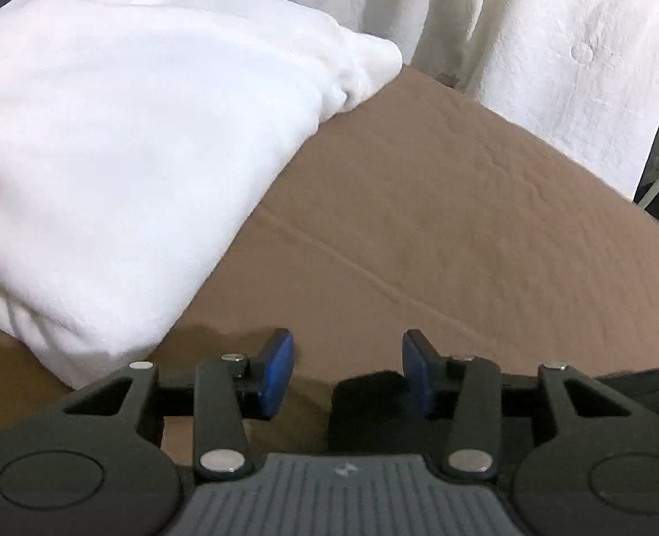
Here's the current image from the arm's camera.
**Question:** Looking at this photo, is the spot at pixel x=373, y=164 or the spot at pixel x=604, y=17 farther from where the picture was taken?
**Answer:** The spot at pixel x=604, y=17 is the more distant one.

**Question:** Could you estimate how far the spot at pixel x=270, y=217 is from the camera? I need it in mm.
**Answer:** Approximately 239 millimeters.

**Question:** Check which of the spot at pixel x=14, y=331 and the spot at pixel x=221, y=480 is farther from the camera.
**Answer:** It would be the spot at pixel x=14, y=331.

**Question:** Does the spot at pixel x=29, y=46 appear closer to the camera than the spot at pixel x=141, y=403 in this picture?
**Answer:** No.

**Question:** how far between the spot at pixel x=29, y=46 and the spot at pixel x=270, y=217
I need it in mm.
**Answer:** Looks like 174 millimeters.

